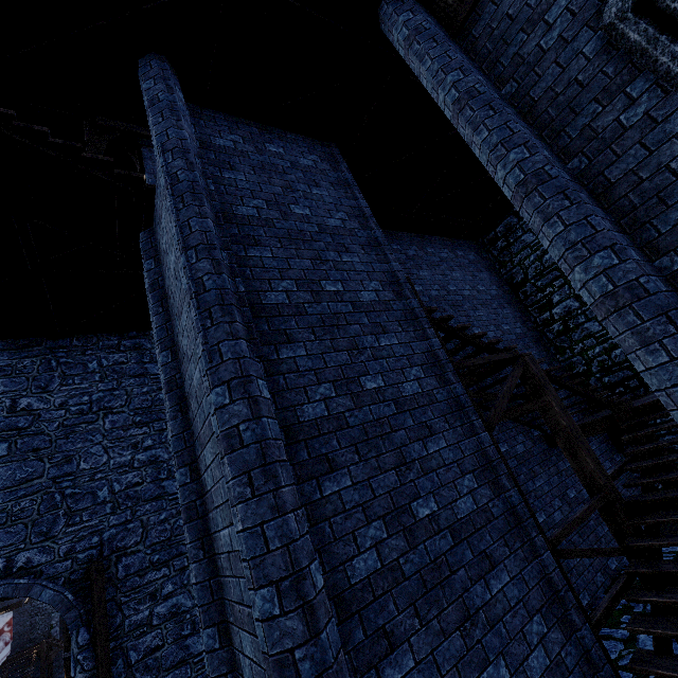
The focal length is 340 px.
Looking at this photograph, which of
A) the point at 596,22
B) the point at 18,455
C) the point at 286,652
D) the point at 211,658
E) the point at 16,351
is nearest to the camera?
the point at 286,652

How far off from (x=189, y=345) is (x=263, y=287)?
115 cm

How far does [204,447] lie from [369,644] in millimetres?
2204

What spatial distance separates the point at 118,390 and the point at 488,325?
35.3 feet

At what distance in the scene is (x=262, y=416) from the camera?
2.80 metres

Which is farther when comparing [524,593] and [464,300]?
[464,300]

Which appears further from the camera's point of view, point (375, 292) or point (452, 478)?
point (375, 292)

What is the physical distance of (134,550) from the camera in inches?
311

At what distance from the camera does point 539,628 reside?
3.59m

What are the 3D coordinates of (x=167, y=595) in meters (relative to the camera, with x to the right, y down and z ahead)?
(-3.92, 5.88, 7.76)

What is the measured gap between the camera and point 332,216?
5691 millimetres

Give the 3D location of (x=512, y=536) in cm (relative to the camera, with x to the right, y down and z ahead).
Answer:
(206, 235, 404)

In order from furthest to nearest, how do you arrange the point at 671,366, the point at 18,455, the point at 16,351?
the point at 16,351
the point at 18,455
the point at 671,366

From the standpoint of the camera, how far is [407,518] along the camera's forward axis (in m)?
3.54

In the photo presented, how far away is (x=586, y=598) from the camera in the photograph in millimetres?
6617

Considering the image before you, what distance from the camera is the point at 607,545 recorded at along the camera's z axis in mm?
7652

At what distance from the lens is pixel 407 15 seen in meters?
4.88

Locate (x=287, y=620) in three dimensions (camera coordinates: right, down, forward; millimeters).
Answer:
(-337, 1842, 2221)

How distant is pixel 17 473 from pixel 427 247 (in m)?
12.1

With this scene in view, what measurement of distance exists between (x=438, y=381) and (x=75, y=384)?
943 centimetres

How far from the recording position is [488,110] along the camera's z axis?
4023mm

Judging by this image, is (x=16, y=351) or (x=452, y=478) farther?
(x=16, y=351)

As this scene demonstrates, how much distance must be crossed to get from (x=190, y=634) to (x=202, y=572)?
636 cm
